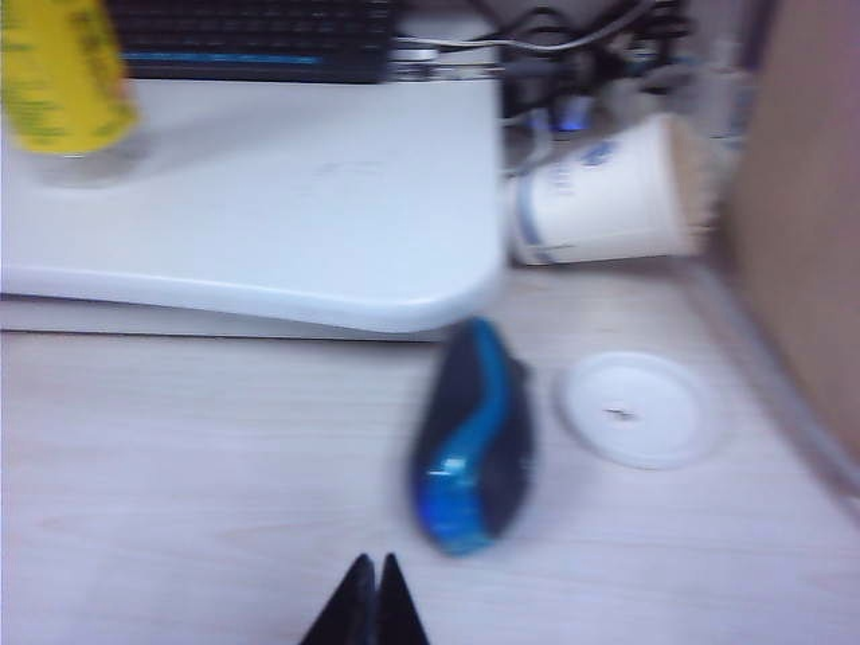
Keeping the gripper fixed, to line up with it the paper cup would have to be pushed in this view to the left.
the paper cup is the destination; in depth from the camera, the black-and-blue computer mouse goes farther
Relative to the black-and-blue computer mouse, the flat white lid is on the right in the image.
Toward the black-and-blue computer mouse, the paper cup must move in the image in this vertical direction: down.
